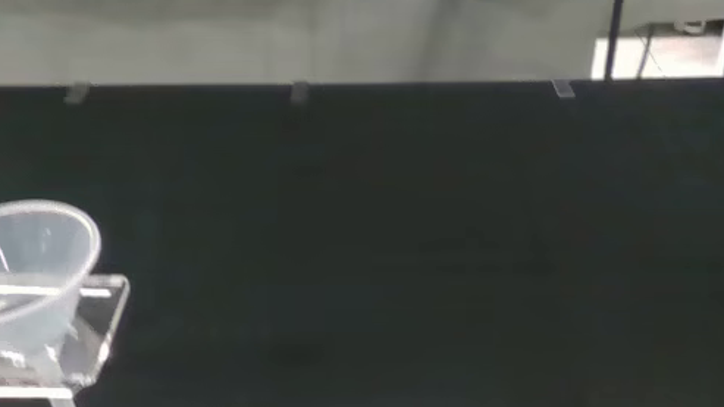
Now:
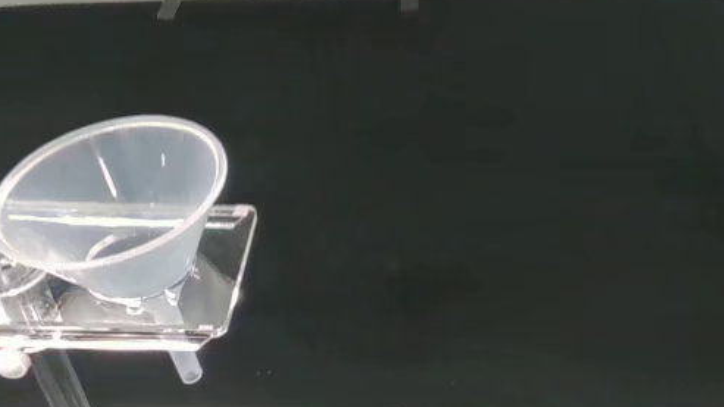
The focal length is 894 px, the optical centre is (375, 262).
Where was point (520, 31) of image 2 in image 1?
[396, 127]
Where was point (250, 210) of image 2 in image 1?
[123, 280]
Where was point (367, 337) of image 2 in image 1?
[241, 394]
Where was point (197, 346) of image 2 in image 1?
[72, 393]
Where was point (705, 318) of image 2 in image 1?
[531, 377]
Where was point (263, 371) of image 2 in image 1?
out of view
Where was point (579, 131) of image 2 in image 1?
[439, 216]
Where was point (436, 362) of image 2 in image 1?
out of view
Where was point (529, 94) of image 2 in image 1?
[399, 183]
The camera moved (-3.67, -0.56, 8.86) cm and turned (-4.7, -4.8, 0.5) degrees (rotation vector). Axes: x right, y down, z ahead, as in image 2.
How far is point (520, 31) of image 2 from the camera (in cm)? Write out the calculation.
In image 1: (396, 127)
Lens distortion: small
With the camera's turn undone = (396, 127) rotated by (4.7, 4.8, -0.5) degrees = (471, 49)
Shift in x = 471 - 520 = -49 px
Pixels from centre = 471 - 375 = 96 px
Depth = (focal length · move right - pixels from centre · move ahead) / shift = (894 · (-3.67) - 96 · 8.86) / (-49) = (-3280.98 - 850.56) / (-49) = -4131.54 / (-49) = 84.3 cm
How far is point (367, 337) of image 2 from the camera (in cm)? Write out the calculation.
In image 1: (241, 394)
Lens distortion: small
With the camera's turn undone = (241, 394) rotated by (4.7, 4.8, -0.5) degrees = (318, 320)
Shift in x = 318 - 367 = -49 px
Pixels from centre = 318 - 375 = -57 px
Depth = (focal length · move right - pixels from centre · move ahead) / shift = (894 · (-3.67) - (-57) · 8.86) / (-49) = (-3280.98 - (-505.02)) / (-49) = -2775.96 / (-49) = 56.7 cm
